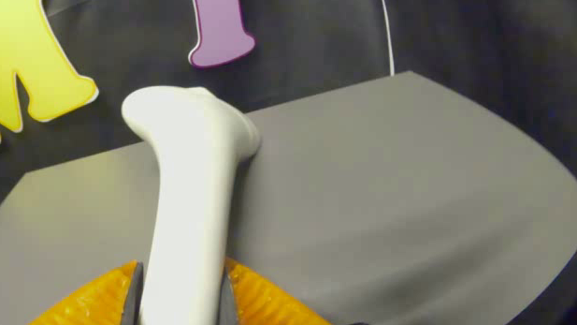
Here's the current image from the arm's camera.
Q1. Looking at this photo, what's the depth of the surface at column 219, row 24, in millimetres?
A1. 493 mm

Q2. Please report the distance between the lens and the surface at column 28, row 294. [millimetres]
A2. 118 mm

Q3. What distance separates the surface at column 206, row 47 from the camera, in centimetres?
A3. 50.7 cm

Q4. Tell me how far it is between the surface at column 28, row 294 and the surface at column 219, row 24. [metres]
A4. 0.545 m

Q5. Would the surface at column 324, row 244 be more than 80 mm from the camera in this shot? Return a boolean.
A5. true

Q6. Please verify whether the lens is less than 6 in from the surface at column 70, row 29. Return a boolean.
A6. false

